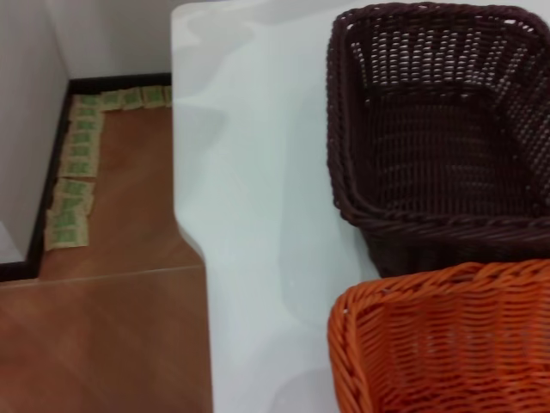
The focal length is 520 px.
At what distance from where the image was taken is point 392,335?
0.321m

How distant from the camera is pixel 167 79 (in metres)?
1.840

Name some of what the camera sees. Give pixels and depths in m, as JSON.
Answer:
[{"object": "brown basket", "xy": [438, 129], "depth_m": 0.514}, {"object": "wooden floor", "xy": [113, 319], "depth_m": 1.253}]

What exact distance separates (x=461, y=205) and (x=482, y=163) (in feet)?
0.202

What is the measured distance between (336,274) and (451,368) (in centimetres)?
10.8

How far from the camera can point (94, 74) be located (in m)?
1.816

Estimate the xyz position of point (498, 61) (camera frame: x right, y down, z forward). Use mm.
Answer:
(217, -146, 524)

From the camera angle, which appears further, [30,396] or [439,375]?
[30,396]

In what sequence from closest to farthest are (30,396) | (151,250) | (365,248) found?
(365,248), (30,396), (151,250)

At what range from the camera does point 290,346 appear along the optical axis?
0.366m

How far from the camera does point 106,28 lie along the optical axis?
66.74 inches

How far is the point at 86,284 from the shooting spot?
1.320 metres

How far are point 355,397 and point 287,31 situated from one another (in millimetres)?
511

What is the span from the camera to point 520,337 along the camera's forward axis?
1.108ft

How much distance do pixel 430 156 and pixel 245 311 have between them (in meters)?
0.231

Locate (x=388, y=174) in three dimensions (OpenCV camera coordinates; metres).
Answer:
(0.097, -0.030, 0.472)

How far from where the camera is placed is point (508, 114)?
0.515m

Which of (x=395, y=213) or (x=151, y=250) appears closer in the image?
(x=395, y=213)
